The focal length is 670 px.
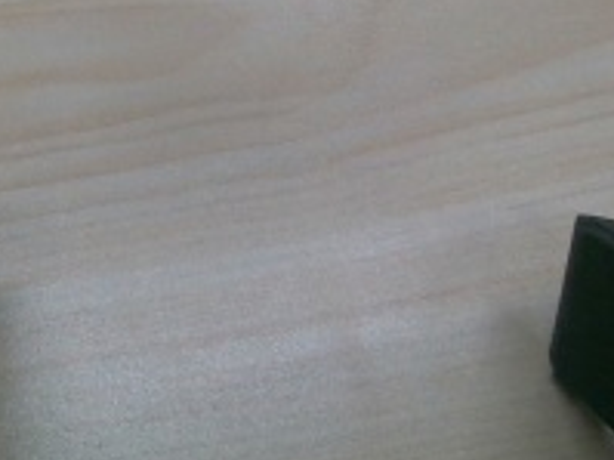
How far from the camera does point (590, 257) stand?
87 mm

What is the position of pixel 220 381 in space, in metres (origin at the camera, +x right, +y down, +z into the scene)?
(-0.013, 0.022, 0.098)

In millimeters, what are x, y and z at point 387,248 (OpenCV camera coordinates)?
(12, 3, 111)

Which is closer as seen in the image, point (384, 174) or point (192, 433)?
point (192, 433)

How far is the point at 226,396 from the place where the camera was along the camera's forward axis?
9.7 centimetres

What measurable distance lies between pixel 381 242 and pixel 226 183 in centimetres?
2.7

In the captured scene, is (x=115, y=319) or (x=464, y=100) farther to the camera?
(x=464, y=100)

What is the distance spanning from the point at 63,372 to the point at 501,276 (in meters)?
0.069

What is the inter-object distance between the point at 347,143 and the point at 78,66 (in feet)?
0.168

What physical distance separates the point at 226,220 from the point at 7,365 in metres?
0.041

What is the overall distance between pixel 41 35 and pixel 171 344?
0.066 m

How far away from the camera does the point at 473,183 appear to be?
0.391 ft

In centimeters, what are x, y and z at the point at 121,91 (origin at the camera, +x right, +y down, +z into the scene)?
(-3.4, -2.5, 11.7)

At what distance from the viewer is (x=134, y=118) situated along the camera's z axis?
11.5cm

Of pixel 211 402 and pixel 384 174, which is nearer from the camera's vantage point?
pixel 211 402

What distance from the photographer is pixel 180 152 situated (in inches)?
4.46

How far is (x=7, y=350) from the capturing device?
9.4 cm

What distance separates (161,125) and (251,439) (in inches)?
2.16

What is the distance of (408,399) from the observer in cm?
10.1

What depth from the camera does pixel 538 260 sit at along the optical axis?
114mm

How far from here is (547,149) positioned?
12.5 cm
